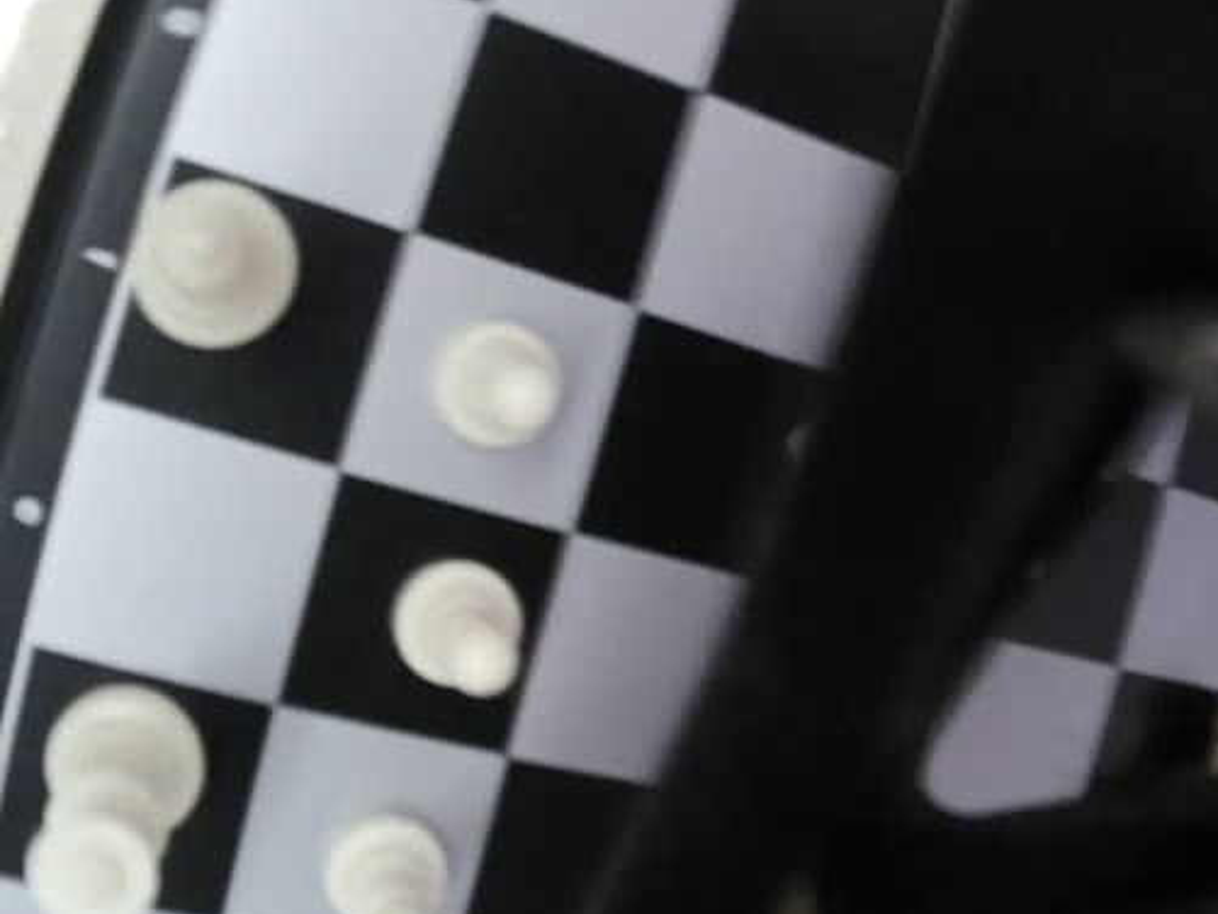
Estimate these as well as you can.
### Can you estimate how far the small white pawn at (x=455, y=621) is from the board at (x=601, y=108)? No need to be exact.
70 mm

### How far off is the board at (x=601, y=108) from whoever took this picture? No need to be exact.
164 mm

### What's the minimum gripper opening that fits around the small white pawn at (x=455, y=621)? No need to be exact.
17 mm

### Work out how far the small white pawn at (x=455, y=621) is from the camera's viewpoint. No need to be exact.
151 mm

